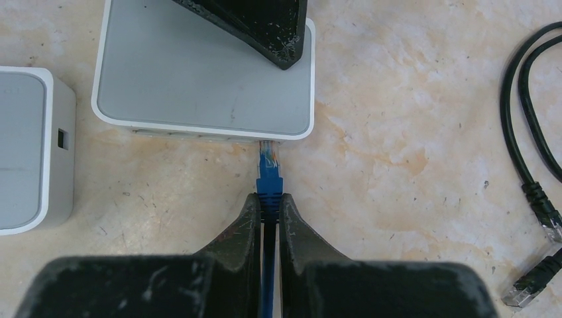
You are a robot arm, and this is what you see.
true distance the blue plug at [270, 173] to the white switch at [206, 69] (inches): 2.3
camera range to the white switch at [206, 69] (inches): 5.5
the blue plug at [270, 173] z distance from camera (inches): 5.6
